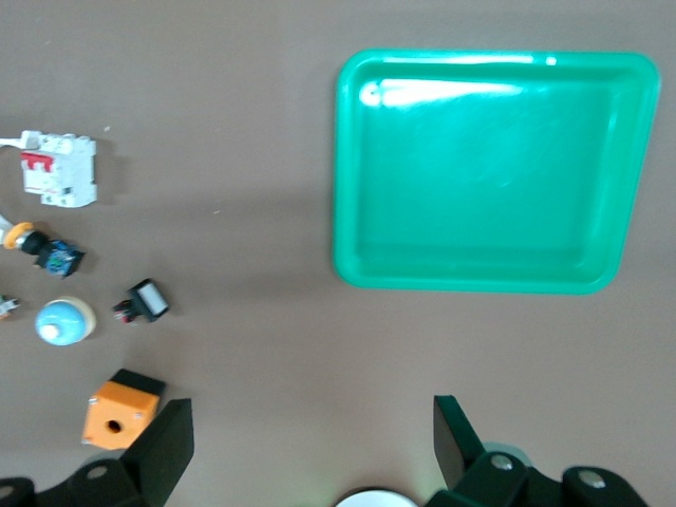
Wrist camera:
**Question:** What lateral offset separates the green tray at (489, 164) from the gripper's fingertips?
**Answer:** The lateral offset of the green tray at (489, 164) from the gripper fingertips is 7 in right.

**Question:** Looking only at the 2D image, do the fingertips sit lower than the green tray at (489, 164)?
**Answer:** Yes.

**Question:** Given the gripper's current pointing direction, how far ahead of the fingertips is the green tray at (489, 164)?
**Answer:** The axial distance from the jaws to the green tray at (489, 164) is 13 in.

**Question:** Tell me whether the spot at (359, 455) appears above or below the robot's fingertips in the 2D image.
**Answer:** The spot at (359, 455) appears below the robot's fingertips in the 2D image.

